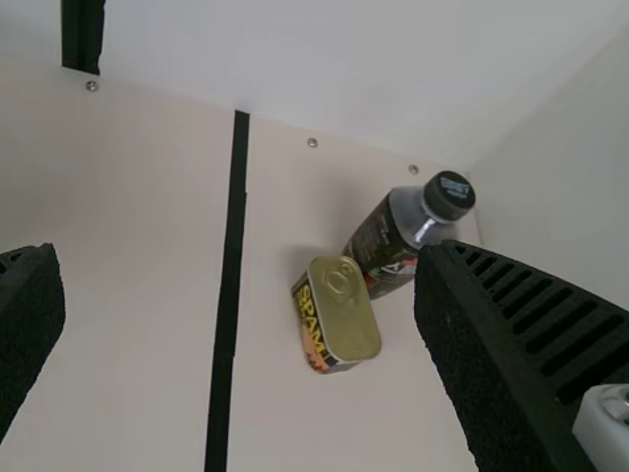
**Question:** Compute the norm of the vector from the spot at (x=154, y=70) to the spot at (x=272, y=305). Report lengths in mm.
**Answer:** Best guess: 284 mm.

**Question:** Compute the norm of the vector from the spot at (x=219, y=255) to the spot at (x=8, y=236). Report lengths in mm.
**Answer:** Best guess: 186 mm.

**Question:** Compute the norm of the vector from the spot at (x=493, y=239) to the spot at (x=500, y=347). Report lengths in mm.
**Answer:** Best guess: 593 mm.

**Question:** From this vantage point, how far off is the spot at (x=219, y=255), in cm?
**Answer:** 49.9 cm from the camera.

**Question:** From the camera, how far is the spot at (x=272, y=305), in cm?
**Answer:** It's about 49.5 cm away.

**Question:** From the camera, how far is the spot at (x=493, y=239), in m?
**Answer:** 0.644 m, roughly.

